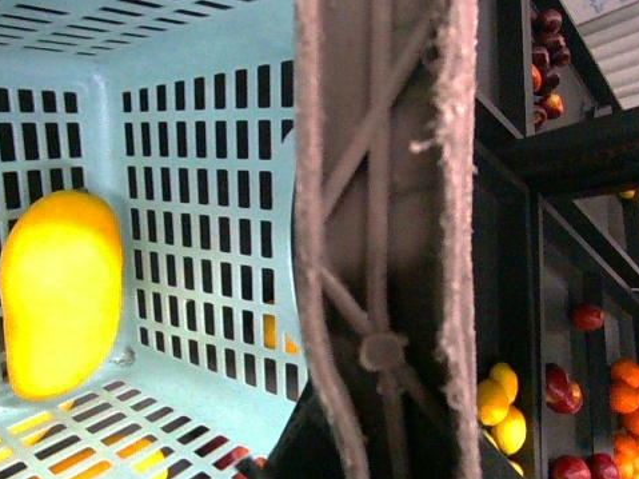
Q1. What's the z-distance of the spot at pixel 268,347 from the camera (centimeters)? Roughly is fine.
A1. 30

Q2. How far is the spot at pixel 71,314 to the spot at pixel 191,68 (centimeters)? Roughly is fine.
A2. 15

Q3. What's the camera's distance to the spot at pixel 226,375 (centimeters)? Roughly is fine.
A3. 32

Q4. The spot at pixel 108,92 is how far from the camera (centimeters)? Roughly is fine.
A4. 33

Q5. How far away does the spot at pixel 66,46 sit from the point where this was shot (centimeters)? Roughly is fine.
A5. 28

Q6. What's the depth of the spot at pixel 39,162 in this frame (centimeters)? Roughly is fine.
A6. 31

